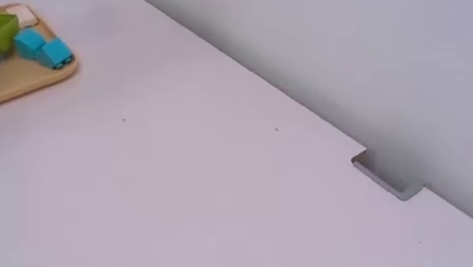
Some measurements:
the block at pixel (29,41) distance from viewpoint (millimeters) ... 577
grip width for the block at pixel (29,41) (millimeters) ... 39
